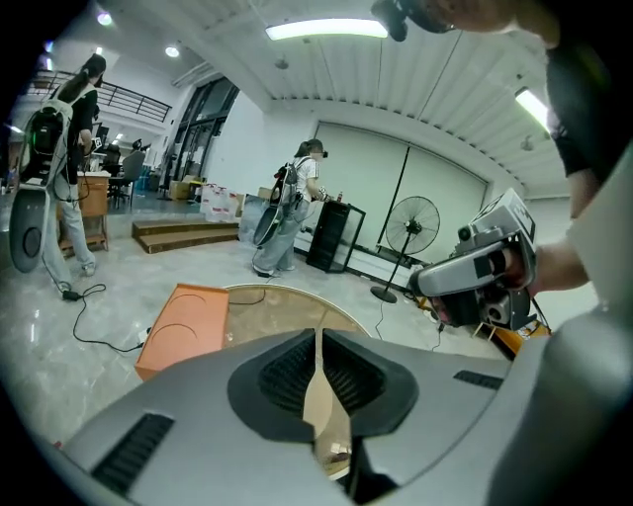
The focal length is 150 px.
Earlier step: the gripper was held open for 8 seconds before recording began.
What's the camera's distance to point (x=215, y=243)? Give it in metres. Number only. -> 1.97
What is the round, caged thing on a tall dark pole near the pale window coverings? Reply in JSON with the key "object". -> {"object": "standing fan"}
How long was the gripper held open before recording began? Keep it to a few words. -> 8 seconds
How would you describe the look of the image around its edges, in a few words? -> Dark corners with fisheye distortion
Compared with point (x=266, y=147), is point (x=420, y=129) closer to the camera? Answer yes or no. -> Yes.
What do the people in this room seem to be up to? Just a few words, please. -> Trying out wearable or hand-held gripper equipment
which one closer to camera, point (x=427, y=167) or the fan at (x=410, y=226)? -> fan at (x=410, y=226)
